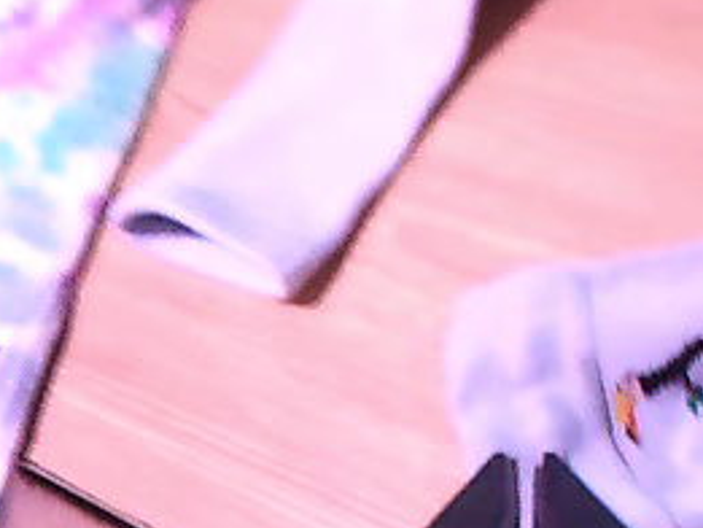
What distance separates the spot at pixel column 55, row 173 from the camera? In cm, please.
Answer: ~38.2 centimetres
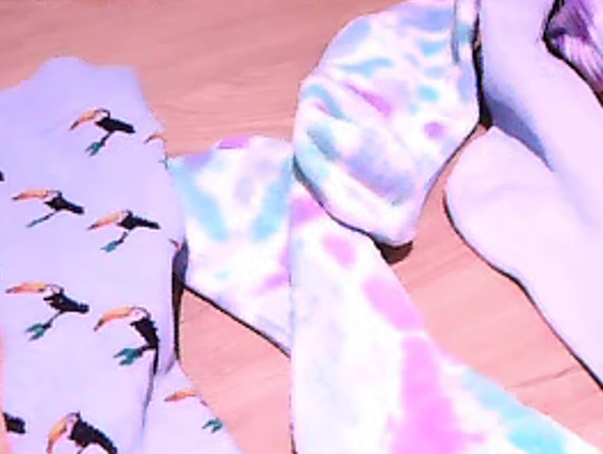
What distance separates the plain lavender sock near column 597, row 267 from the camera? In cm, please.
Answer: ~40.0 centimetres
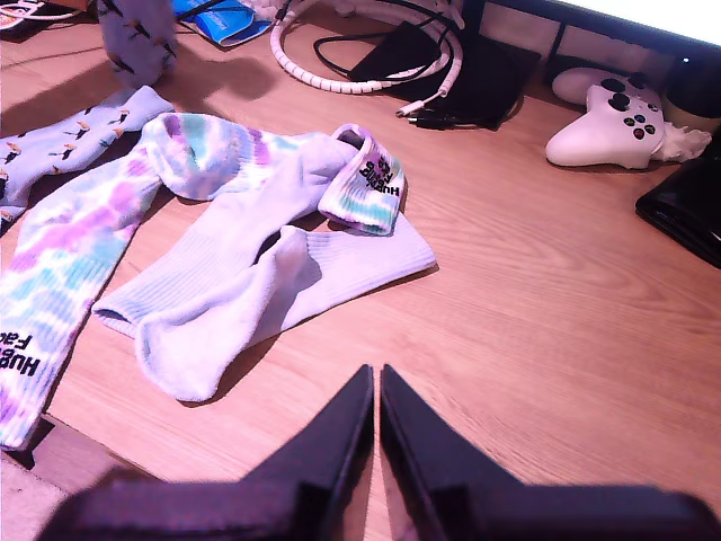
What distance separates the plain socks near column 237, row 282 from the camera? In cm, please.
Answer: ~36.7 centimetres
